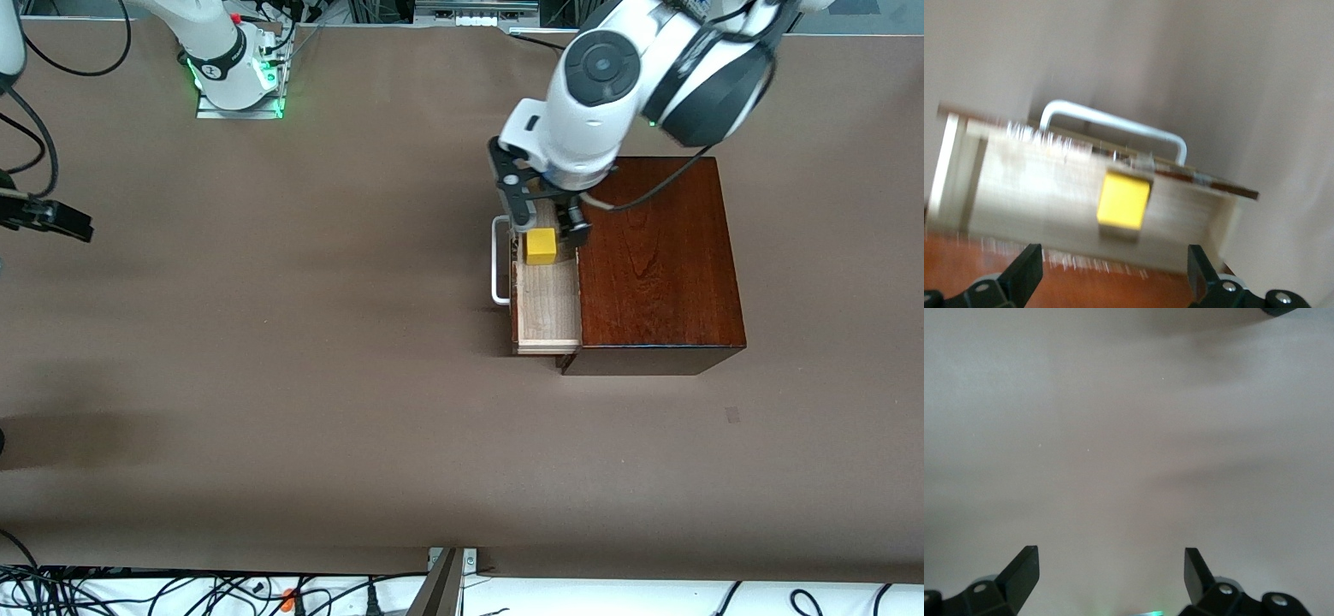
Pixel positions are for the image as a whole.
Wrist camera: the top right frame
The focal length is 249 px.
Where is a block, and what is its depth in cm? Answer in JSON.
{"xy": [1124, 202], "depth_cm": 27.3}
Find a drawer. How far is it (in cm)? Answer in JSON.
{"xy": [1033, 186], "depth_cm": 30.4}
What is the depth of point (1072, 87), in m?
0.406
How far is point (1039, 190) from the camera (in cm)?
30.5
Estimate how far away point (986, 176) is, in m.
0.295
